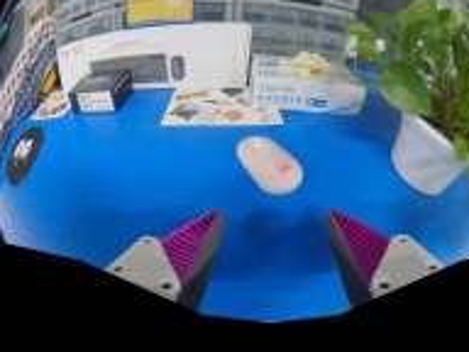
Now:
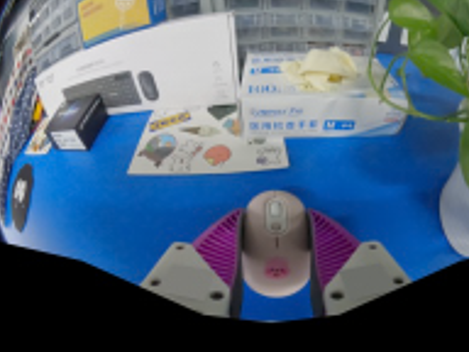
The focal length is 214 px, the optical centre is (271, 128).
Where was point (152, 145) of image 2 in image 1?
[180, 108]
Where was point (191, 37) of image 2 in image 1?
[220, 36]
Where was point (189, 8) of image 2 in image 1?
[216, 15]
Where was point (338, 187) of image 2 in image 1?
[316, 137]
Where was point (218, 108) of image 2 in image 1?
[229, 90]
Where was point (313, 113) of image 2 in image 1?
[300, 92]
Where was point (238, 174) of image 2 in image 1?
[249, 126]
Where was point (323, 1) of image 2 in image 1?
[309, 22]
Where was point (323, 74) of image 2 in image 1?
[307, 67]
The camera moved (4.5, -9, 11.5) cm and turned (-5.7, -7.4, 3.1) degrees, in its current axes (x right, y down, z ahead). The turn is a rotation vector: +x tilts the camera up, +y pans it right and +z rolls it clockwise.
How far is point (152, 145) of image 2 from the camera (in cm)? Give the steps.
Match in image 1: (180, 108)
Lens distortion: too large to triangulate
Estimated depth ≈ 26.8 cm
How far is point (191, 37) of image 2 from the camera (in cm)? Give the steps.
Match in image 1: (220, 36)
Lens distortion: too large to triangulate
Estimated depth ≈ 25.3 cm
